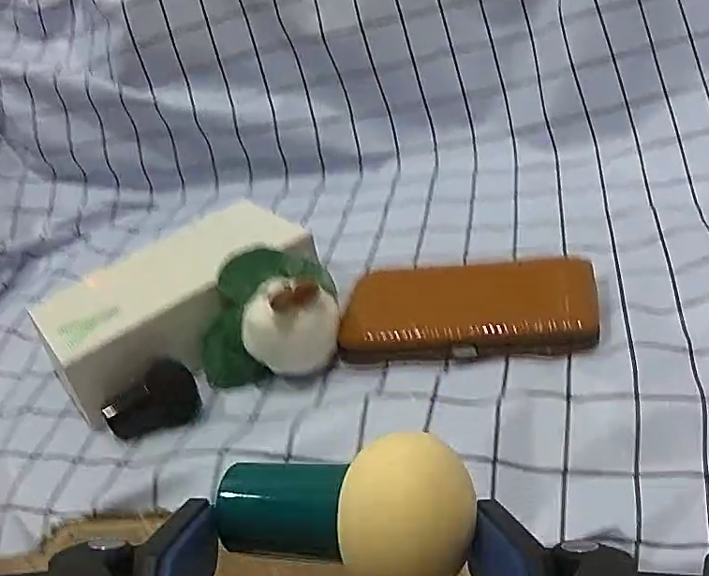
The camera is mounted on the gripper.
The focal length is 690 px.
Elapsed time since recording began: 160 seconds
Q: Give me the depth of the surface at 200,316. Tell me briefly.
A: The depth is 0.414 m.
Q: If you stretched a string from the surface at 200,316 straight to the teal-handled sponge applicator @ 347,524, how long would it be? Tell me briefly.
A: Looks like 0.309 m.
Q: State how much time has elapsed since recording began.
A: 160 seconds have elapsed since recording began.
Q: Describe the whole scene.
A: Several small objects rest on a pale cloth with a dark grid pattern, including a white box, a small black item, a round white object with green around it and a glossy brown case. In the foreground, a gripper holds an item with a teal cylinder and a rounded cream-colored end.
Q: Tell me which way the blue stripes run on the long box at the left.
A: The long box at the left has no blue stripes; it is plain white with some faint green marking on its end.
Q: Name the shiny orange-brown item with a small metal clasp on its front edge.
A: A brown wallet or clasp case
